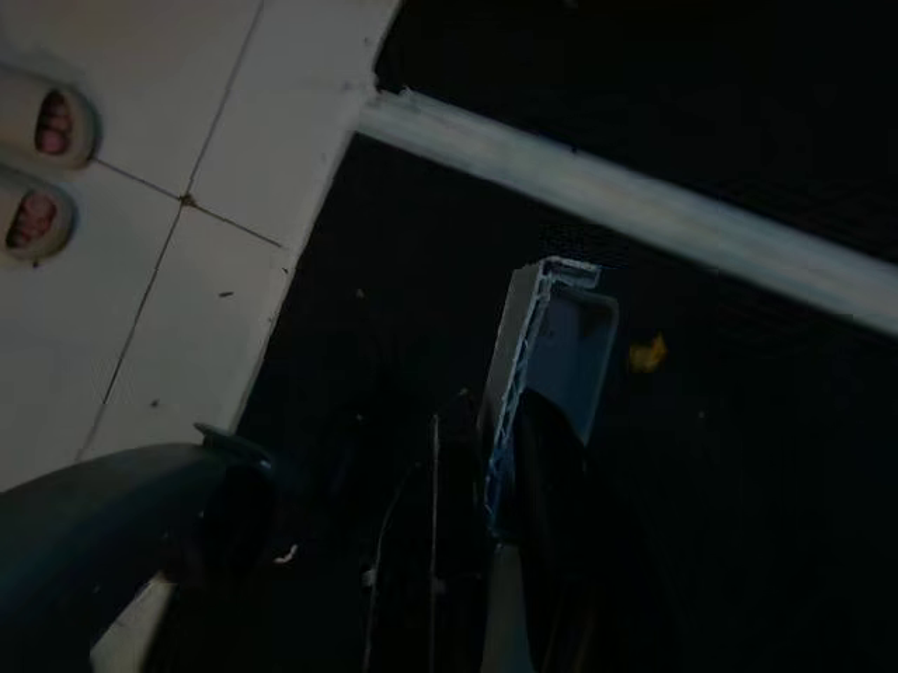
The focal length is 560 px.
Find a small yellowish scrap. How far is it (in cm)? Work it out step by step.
Pixel: (646, 355)
Edge pixels: (629, 363), (667, 347)
Size in the image = √((667 - 629)² + (363 - 347)²) = 41 px
Physical size ≈ 4.5 cm
Distance = focal length · physical size / size in the image = 560 · 4.5 / 41 = 61.5 cm
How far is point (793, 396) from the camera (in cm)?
61.0
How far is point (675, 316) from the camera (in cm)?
63.2
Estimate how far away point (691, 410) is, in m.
0.629
